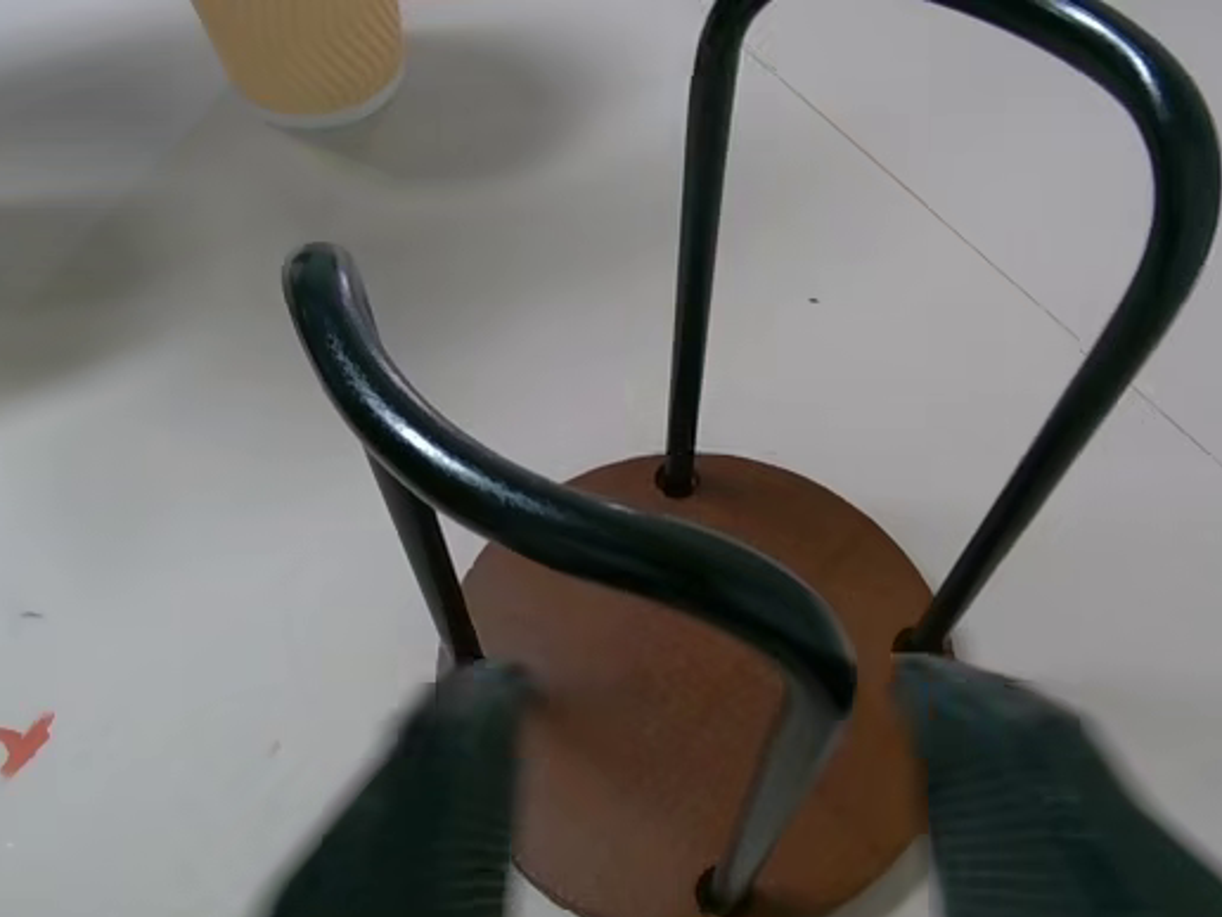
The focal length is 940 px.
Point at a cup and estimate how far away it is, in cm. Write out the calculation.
Pixel: (318, 65)
Endpoints: (223, 63), (401, 63)
Size in pixels = 401 - 223 = 178 px
True size ≈ 5.1 cm
Depth = focal length * true size / size in pixels = 940 * 5.1 / 178 = 26.9 cm
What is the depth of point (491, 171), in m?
0.27
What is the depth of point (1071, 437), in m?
0.12
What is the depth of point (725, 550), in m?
0.07
